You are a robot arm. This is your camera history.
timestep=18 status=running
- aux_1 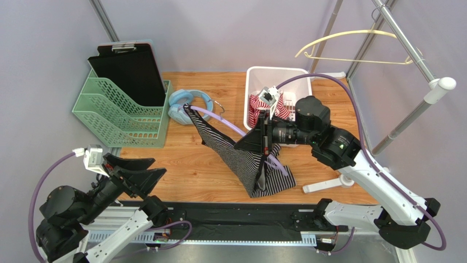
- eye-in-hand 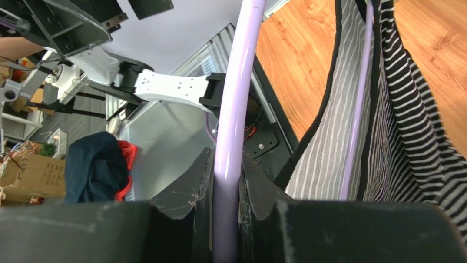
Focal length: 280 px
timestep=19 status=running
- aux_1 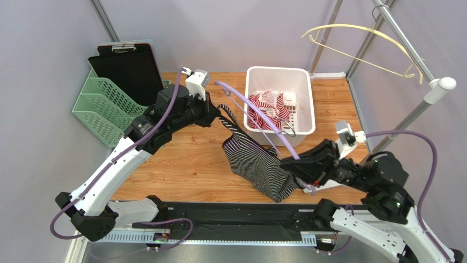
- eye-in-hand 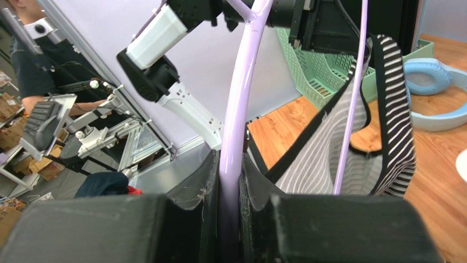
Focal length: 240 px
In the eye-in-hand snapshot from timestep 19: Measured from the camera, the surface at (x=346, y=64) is 79.9 cm away.
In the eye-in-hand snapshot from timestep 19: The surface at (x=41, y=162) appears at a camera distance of 346.0 cm.
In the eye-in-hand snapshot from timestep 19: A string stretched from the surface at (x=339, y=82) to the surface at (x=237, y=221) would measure 73.3 cm.
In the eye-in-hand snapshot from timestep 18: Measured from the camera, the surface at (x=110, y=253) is 3.2 cm away.
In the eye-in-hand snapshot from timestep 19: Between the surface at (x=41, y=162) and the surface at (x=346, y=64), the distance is 422.9 cm.
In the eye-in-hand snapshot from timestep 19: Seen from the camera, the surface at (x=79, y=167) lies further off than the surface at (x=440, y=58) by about 95.4 cm.
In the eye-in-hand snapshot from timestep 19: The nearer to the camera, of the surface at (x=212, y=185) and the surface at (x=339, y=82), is the surface at (x=212, y=185).
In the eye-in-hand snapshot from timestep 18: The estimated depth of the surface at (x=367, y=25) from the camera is 14.8 cm.
